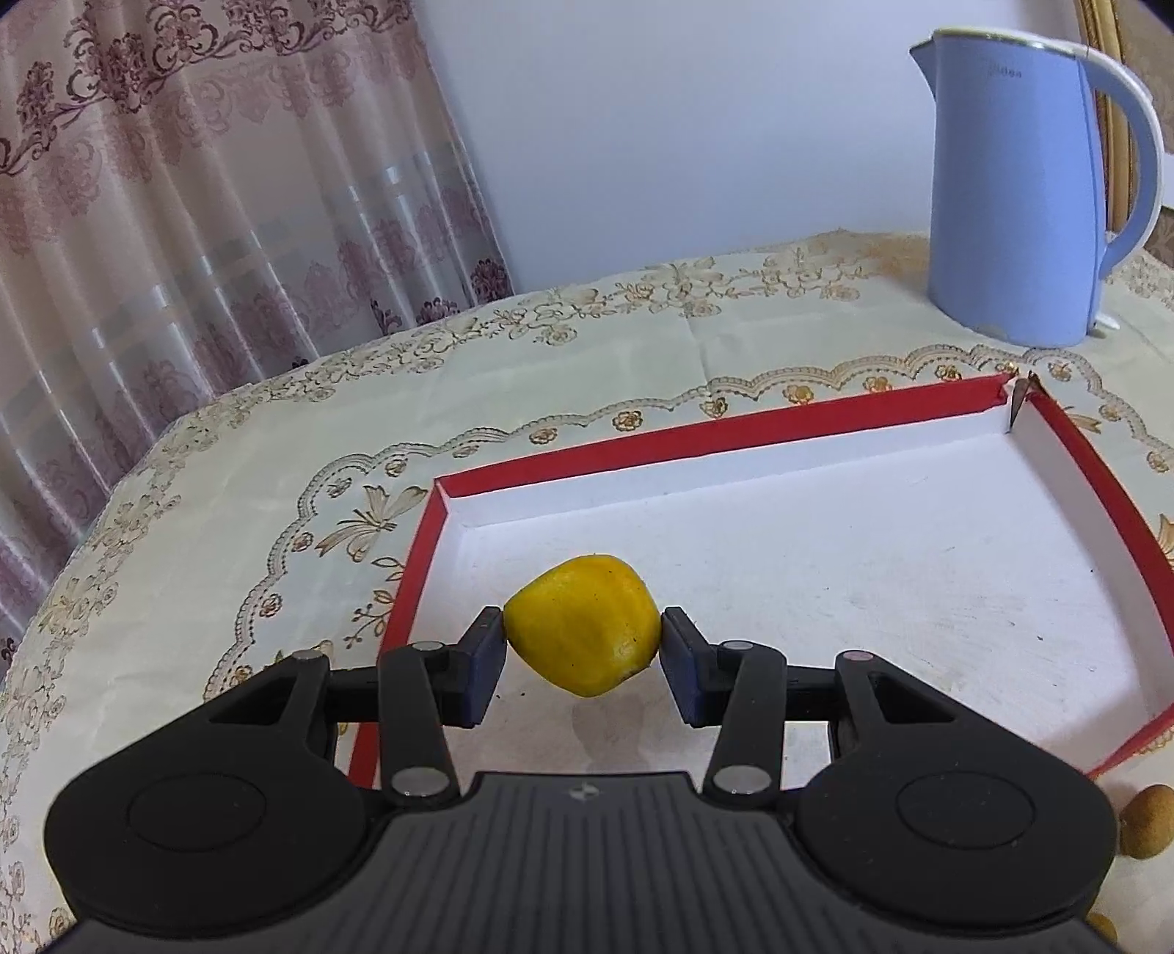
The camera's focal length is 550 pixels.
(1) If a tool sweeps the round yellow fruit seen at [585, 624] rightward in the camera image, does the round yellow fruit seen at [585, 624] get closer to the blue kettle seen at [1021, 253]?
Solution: Yes
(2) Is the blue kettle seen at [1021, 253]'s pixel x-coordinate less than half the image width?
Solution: No
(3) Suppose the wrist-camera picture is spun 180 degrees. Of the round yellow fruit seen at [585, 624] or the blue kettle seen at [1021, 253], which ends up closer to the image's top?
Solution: The round yellow fruit
